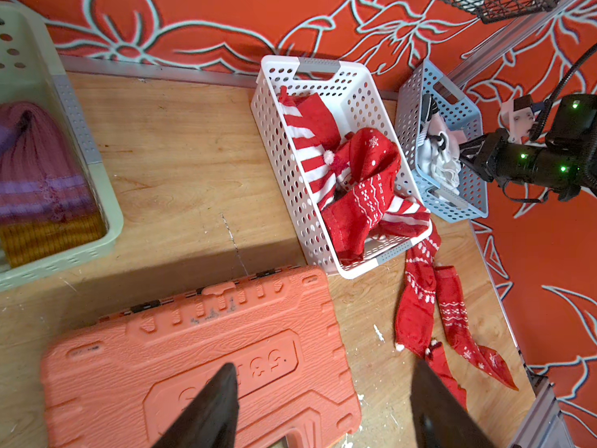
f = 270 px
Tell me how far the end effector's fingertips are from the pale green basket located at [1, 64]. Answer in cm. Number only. 39.3
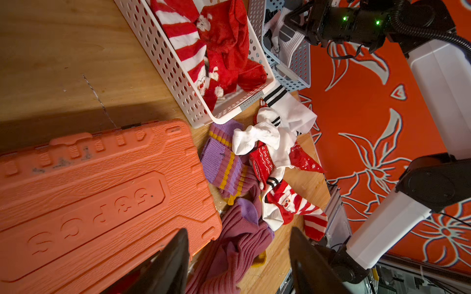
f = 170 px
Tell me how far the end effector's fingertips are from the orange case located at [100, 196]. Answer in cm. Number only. 17.0
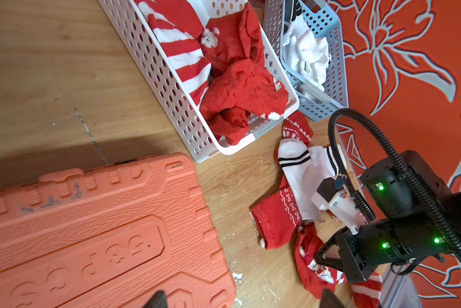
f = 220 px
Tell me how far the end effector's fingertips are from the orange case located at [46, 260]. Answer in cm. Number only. 18.5
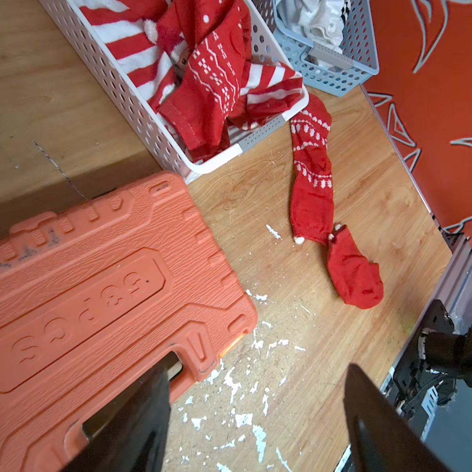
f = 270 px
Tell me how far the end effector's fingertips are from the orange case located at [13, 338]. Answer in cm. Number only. 20.7
